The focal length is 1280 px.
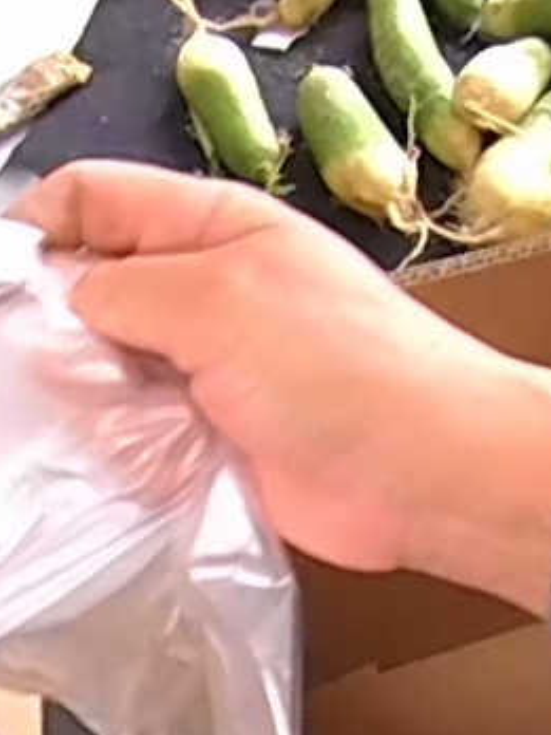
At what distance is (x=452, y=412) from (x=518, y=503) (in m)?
0.024

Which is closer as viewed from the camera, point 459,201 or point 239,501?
point 239,501

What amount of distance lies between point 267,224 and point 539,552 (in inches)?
3.66

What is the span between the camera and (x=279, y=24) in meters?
1.130

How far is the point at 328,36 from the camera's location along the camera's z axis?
1123 millimetres

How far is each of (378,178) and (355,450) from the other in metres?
0.702

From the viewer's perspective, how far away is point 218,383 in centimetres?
27.4

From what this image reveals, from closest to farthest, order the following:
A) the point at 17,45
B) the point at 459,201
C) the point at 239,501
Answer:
the point at 239,501
the point at 459,201
the point at 17,45

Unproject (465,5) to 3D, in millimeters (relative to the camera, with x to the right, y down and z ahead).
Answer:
(171, -325, 1125)

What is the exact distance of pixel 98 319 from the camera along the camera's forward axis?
0.293 m

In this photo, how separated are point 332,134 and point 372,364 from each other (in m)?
0.758

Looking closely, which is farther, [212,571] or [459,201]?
[459,201]

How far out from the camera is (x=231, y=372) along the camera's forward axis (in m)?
0.271

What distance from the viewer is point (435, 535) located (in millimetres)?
281

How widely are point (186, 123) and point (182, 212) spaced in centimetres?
80.7

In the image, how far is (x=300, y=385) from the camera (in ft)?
0.874

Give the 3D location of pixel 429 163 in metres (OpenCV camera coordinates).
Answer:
(0.124, -0.164, 1.016)

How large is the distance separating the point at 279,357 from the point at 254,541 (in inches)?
2.27

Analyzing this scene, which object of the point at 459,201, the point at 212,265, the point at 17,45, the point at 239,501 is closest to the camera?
the point at 212,265

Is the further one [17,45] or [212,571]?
[17,45]

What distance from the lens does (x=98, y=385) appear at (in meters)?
0.295

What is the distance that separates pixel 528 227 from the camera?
0.889m

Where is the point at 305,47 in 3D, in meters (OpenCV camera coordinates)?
(0.026, -0.285, 1.125)
